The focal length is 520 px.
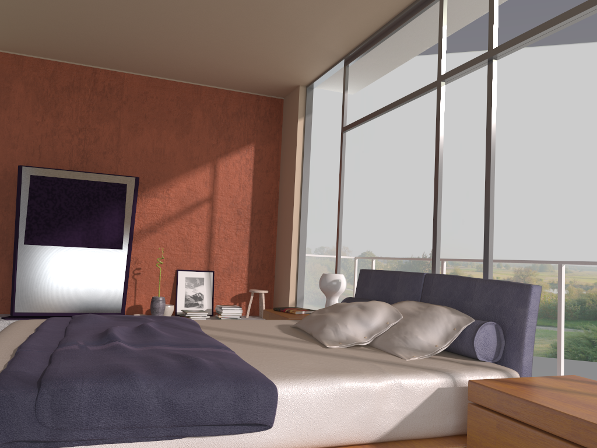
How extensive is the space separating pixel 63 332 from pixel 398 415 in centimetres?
168

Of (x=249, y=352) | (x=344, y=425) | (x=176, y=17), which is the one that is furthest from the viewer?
(x=176, y=17)

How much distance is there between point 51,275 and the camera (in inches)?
212

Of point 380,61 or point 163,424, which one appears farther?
point 380,61

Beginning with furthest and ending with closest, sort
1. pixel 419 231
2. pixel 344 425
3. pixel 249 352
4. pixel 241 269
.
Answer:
1. pixel 419 231
2. pixel 241 269
3. pixel 249 352
4. pixel 344 425

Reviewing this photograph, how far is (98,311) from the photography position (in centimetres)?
550

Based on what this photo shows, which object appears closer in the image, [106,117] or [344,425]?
[344,425]

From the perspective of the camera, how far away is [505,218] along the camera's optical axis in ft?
70.0

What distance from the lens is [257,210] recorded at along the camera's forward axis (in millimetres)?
6711

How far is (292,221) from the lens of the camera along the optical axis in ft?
20.6

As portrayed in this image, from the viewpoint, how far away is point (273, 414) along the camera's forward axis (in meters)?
1.77

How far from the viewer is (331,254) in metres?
23.5

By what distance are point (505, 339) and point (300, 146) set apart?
4.28 metres

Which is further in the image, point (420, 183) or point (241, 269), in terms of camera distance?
point (420, 183)

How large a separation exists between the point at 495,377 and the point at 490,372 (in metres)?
0.03

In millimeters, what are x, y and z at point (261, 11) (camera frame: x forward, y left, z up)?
(4541, 325, 1861)

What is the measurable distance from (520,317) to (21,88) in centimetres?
567

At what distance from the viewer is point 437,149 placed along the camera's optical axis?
151 inches

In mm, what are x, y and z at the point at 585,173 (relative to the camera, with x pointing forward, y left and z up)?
(20552, -11414, 2005)

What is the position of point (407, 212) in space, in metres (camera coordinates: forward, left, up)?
(22.61, -4.75, 0.50)

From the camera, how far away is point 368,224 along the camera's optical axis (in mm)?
23100

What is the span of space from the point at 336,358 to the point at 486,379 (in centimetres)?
63

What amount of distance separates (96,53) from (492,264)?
4.70 metres
